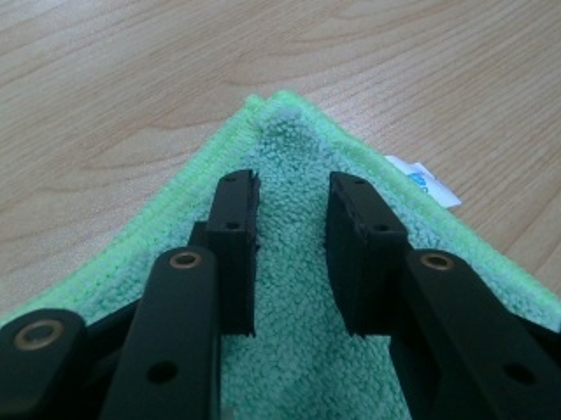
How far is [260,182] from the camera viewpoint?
0.106 m

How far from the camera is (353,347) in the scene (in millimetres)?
93

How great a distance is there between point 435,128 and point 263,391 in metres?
0.105

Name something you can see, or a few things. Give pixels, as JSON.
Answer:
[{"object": "small white label", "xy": [425, 182]}]

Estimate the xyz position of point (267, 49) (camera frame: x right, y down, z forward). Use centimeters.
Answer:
(-0.5, -5.8, 13.6)

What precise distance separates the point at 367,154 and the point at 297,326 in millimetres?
53

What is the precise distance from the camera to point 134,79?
0.123 meters

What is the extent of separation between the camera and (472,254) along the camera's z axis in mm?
105

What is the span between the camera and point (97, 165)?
0.368 feet

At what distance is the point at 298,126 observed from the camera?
11.1cm

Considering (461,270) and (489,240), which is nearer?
(461,270)

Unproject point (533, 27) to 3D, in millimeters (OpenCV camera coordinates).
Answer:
(107, -77, 163)

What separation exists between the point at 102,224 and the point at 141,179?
0.68 inches

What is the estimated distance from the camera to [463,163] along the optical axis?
134 mm

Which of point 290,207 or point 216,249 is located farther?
point 290,207

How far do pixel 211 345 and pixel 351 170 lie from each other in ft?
0.230

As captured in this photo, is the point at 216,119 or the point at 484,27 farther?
the point at 484,27

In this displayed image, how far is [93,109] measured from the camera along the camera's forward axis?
4.63 inches
